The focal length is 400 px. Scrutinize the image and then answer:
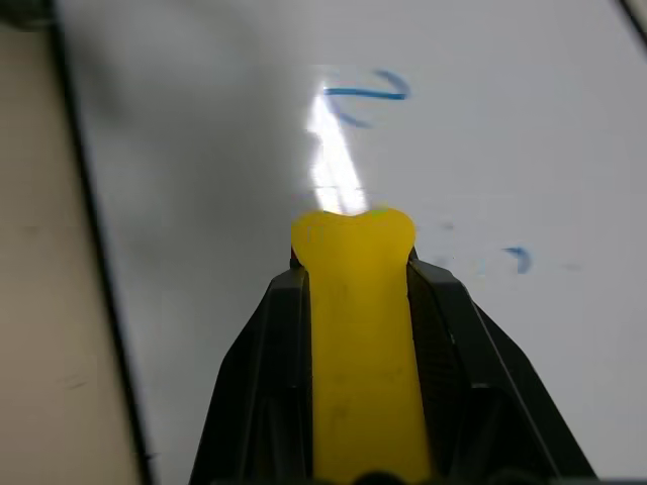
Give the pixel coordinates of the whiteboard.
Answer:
(202,152)

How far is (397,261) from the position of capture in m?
0.09

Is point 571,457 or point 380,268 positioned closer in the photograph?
point 571,457

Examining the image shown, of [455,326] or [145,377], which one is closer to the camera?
[455,326]

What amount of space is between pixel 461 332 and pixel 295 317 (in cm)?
2.8

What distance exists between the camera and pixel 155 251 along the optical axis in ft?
0.41

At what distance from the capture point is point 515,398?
0.06 meters

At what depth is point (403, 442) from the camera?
72 millimetres

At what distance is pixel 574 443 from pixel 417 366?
0.097ft

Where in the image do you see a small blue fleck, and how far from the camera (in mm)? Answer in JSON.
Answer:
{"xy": [519, 258], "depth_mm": 130}

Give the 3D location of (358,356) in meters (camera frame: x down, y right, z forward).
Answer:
(0.023, 0.008, 0.081)

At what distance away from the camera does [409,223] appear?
0.333 ft

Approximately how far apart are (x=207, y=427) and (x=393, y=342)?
4.1cm

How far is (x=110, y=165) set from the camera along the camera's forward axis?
0.13 meters

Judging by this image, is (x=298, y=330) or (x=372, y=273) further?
(x=372, y=273)

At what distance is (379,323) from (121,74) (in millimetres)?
120

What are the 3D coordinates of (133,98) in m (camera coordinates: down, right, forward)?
(-0.049, -0.062, 0.134)

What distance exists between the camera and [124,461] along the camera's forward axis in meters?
0.11

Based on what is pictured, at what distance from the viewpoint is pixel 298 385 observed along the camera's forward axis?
60mm

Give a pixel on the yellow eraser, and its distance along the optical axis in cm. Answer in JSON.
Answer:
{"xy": [362, 332], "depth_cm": 8.4}
